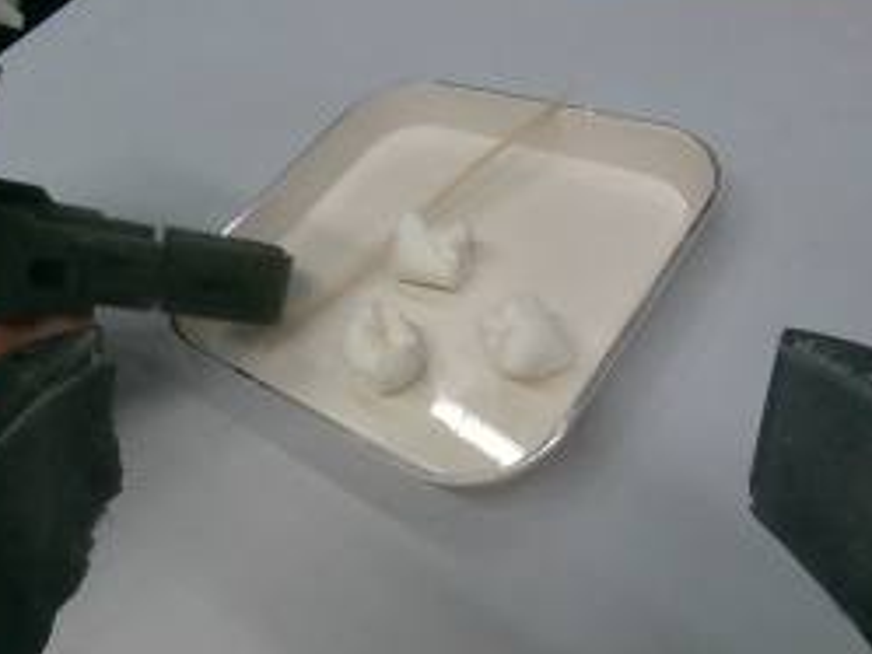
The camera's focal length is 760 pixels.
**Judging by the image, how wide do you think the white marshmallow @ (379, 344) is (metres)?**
0.026

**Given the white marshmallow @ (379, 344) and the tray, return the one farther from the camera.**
tray

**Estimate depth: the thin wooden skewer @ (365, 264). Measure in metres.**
0.279

